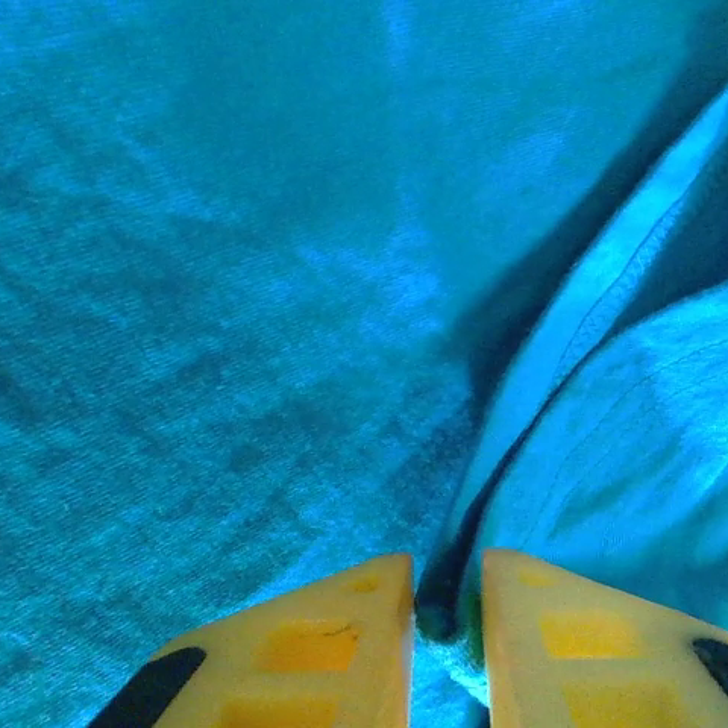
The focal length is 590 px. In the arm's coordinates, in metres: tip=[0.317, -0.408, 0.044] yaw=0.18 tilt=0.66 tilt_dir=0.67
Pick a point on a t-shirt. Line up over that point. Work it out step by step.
T-shirt: at (674, 439)
Where the gripper would land: (425, 564)
Gap right in the picture ≈ 0.071 m
Gap up in the picture ≈ 0.008 m
Picture right, in the arm's axes = (cos(yaw), sin(yaw)) = (cos(0.18), sin(0.18)) = (0.984, 0.179)
Picture up, in the arm's axes = (-sin(yaw), cos(yaw)) = (-0.179, 0.984)
Move = gap right × picture right + gap up × picture up = 0.071 × (0.984, 0.179) + 0.008 × (-0.179, 0.984) = (0.068, 0.021) m
New position = tip + move = (0.317, -0.408) + (0.068, 0.021) = (0.385, -0.387) m
Distance to move = √(0.068² + 0.021²) = 0.071 m
Lined up before the move (within 0.02 m)? 0.071 ≥ 0.02, so no
